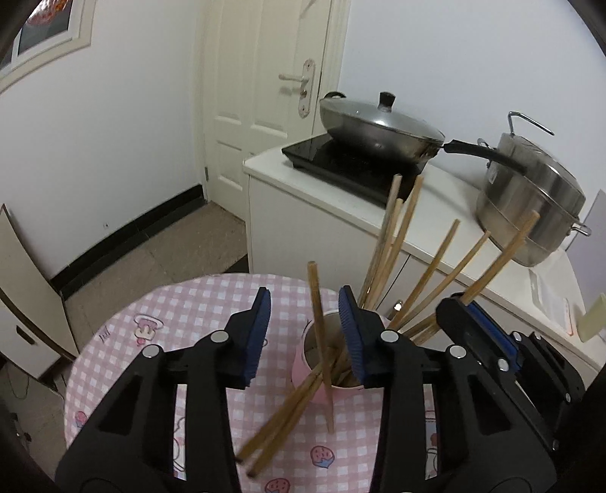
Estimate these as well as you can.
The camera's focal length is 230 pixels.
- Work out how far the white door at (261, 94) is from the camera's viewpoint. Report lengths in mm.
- 927 mm
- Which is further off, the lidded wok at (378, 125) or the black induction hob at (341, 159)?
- the black induction hob
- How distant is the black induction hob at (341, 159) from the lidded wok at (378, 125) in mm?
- 116 mm
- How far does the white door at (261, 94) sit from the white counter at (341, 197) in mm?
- 799 mm
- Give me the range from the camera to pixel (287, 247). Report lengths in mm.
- 539 mm
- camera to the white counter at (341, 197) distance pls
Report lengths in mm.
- 432 mm
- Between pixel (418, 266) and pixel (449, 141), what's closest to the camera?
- pixel (418, 266)
